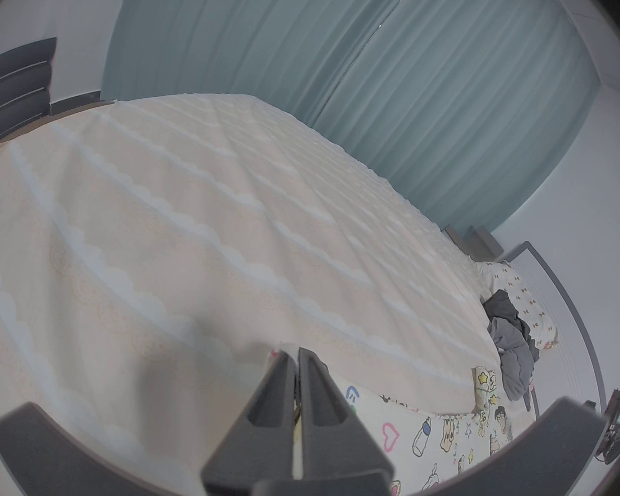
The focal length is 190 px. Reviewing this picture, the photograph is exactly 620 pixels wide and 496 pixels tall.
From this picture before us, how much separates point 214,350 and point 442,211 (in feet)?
5.35

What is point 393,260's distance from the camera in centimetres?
33.7

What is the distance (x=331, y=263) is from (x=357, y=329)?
0.08m

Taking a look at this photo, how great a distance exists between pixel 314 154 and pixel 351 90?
72.2 centimetres

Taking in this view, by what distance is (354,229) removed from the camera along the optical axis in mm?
323

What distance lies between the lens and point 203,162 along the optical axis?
21.6cm

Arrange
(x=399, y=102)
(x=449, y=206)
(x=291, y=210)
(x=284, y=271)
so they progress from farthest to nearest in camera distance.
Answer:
(x=449, y=206) → (x=399, y=102) → (x=291, y=210) → (x=284, y=271)

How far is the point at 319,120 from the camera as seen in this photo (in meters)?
0.98

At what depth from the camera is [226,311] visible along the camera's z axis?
4.88 inches

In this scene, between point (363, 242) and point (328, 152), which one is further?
point (328, 152)

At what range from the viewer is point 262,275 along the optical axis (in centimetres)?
16.1

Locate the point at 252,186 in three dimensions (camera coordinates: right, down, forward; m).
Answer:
(-0.073, -0.079, 0.234)

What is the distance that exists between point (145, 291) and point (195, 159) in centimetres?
18.9

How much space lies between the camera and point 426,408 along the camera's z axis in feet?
0.51

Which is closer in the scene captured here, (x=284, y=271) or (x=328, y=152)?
(x=284, y=271)

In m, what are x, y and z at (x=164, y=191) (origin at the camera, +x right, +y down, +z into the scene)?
(-0.143, -0.057, 0.156)

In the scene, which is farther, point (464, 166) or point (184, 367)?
point (464, 166)

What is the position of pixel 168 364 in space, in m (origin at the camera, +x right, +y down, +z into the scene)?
(-0.080, 0.067, 0.082)

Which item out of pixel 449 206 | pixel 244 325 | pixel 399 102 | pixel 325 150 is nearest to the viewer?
pixel 244 325

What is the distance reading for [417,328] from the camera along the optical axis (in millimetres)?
241

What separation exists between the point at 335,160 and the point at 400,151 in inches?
28.49

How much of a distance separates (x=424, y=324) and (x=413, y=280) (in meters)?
0.09

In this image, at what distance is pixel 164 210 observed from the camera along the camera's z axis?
5.62 inches
